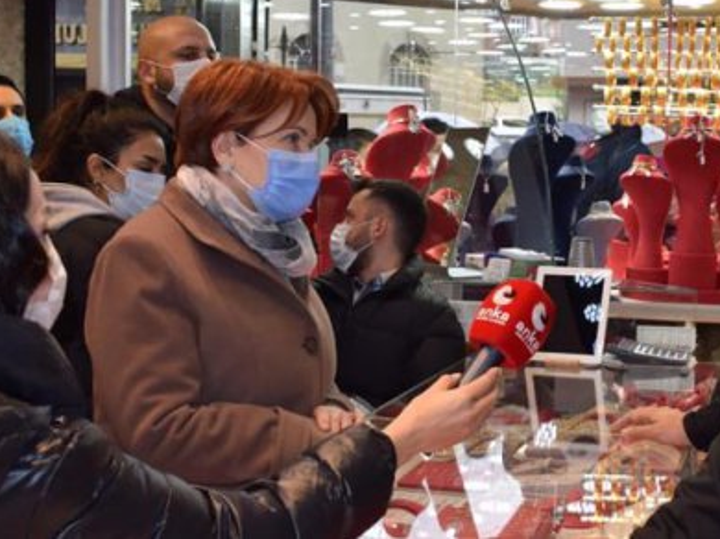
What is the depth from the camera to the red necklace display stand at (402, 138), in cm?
464.1
